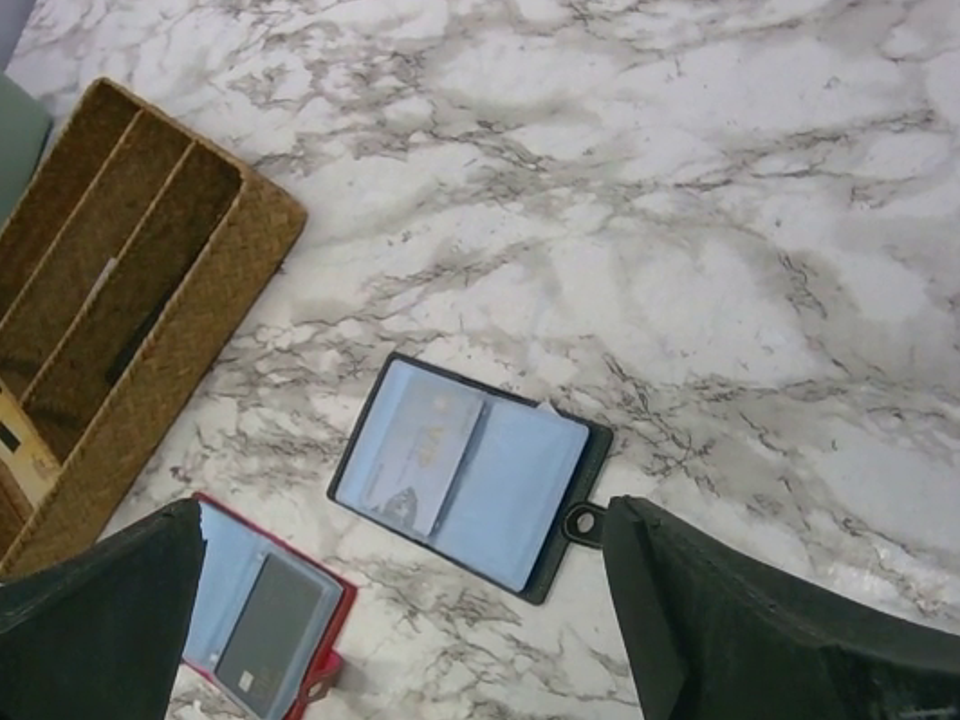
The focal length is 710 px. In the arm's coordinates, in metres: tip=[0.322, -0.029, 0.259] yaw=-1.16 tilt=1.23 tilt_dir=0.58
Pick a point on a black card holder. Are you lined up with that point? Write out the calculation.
Black card holder: at (600, 439)
Spot straight below the gripper: (641, 595)
Offset right in the picture ~ -0.013 m
Offset up in the picture ~ 0.084 m
Picture right, in the arm's axes = (cos(yaw), sin(yaw)) = (cos(-1.16), sin(-1.16)) = (0.399, -0.917)
Picture up, in the arm's axes = (-sin(yaw), cos(yaw)) = (0.917, 0.399)
Move = offset right * picture right + offset up * picture up = -0.013 * (0.399, -0.917) + 0.084 * (0.917, 0.399) = (0.072, 0.045) m
New position = tip + move = (0.322, -0.029) + (0.072, 0.045) = (0.394, 0.016) m
Length of the move = sqrt(0.072**2 + 0.045**2) = 0.085 m
Lined up (within 0.02 m)? 0.085 >= 0.02, so no
